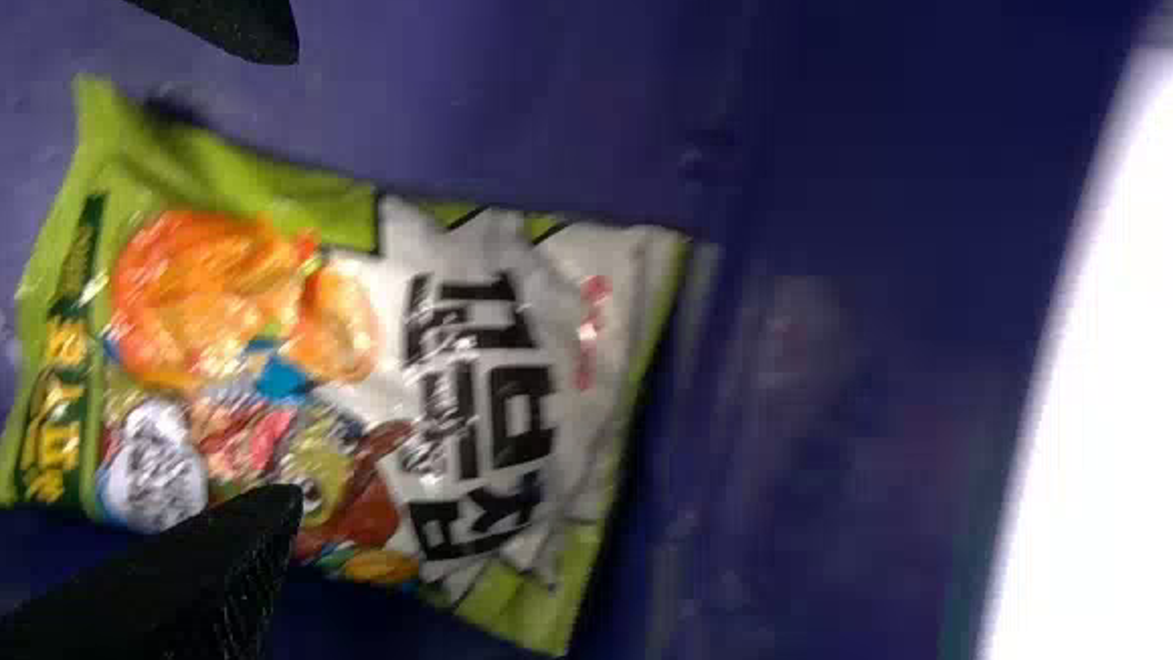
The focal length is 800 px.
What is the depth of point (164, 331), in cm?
28.3
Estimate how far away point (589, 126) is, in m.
0.34
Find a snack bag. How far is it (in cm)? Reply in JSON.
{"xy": [474, 420], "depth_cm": 28.7}
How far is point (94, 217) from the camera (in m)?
0.29
